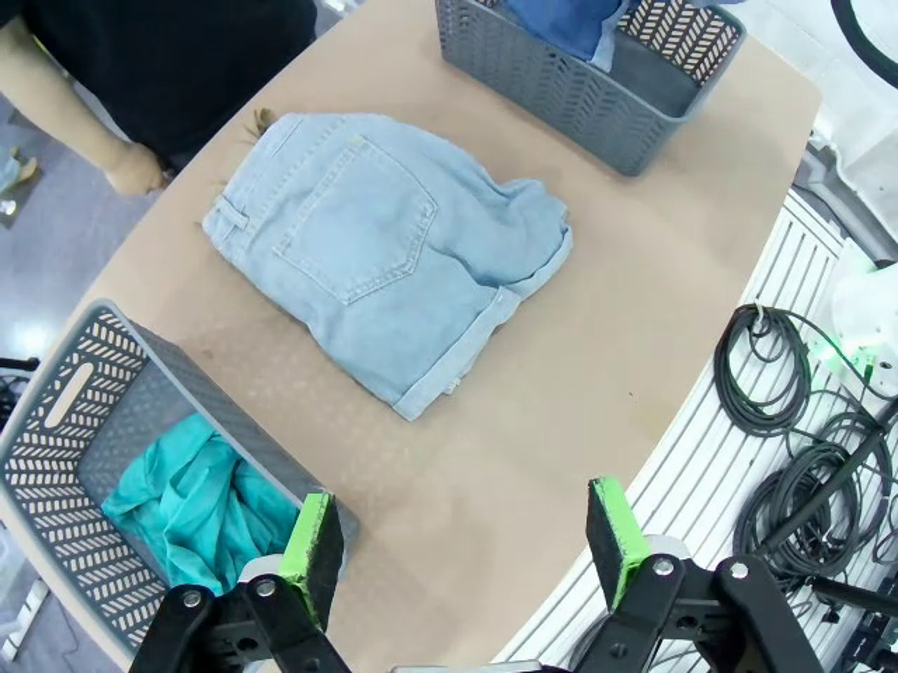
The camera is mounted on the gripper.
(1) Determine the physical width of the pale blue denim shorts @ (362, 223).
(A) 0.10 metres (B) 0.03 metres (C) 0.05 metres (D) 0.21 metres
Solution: (D)
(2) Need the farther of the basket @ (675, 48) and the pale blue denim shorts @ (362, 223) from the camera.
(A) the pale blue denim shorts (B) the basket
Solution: (B)
